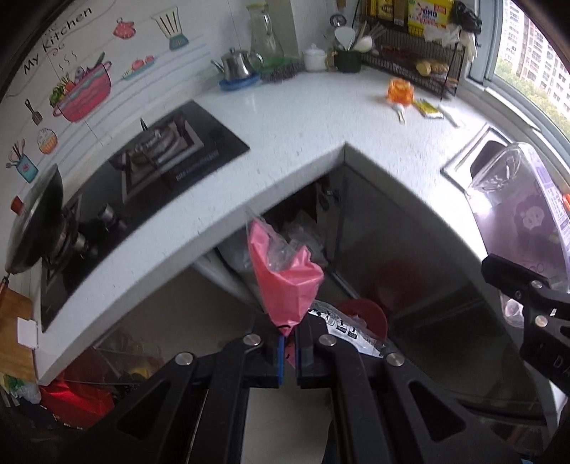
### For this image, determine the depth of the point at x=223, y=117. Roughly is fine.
~446 mm

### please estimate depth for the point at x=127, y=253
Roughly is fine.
~305 mm

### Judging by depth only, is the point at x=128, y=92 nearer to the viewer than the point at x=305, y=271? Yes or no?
No

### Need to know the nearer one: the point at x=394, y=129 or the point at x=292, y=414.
The point at x=394, y=129

